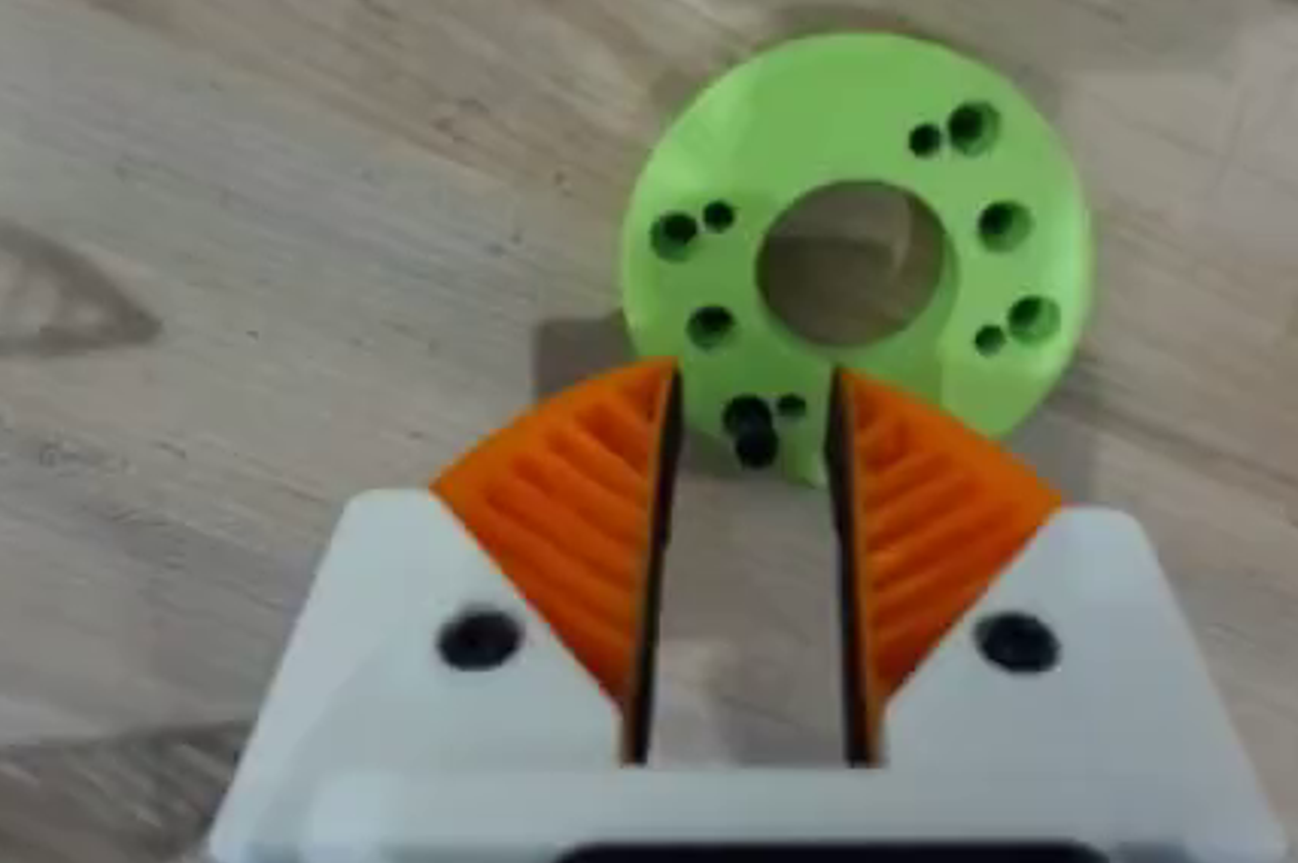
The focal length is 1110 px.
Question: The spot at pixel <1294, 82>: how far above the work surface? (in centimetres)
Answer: approx. 0.0 centimeters

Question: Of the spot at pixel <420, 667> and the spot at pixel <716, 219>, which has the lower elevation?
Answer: the spot at pixel <716, 219>

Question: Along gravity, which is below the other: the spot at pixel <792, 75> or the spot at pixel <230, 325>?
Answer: the spot at pixel <230, 325>

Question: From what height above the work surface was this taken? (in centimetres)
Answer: approx. 23.3 centimeters

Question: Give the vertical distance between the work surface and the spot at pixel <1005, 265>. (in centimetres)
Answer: approx. 2.1 centimeters

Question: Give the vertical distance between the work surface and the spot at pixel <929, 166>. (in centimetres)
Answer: approx. 2.2 centimeters

